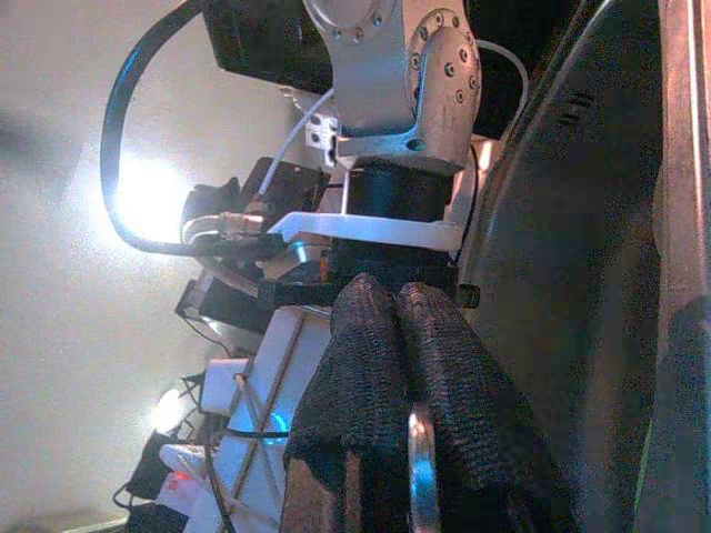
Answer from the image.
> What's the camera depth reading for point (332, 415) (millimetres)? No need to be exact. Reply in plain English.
Point (332, 415) has a depth from the camera of 61 millimeters.
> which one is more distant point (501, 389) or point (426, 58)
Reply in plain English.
Of point (501, 389) and point (426, 58), the one with the larger depth is point (426, 58).
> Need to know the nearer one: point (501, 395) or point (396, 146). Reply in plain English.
Between point (501, 395) and point (396, 146), the lens is nearest to point (501, 395).
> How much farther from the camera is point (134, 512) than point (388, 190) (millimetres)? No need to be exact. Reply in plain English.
Depth-wise, point (134, 512) exceeds point (388, 190) by 375 millimeters.
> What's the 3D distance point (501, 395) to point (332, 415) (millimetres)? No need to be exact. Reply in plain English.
distance from point (501, 395) to point (332, 415) is roughly 23 millimeters
